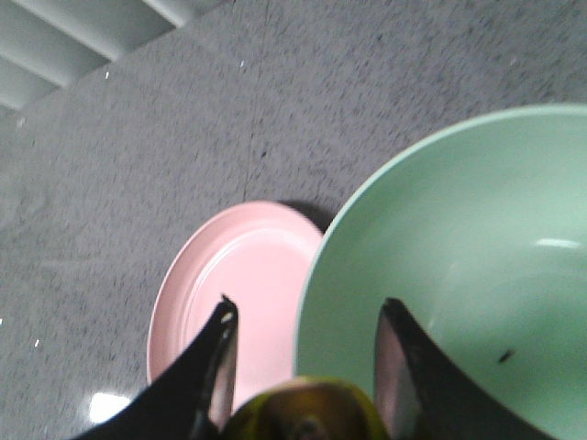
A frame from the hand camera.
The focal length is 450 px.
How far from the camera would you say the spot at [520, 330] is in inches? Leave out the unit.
9.5

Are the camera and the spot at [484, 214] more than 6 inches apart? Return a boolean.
True

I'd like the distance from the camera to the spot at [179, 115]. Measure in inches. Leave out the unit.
20.1

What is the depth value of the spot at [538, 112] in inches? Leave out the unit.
7.2

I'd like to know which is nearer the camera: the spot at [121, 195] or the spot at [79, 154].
spot at [121, 195]

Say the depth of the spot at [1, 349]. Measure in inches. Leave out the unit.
23.0

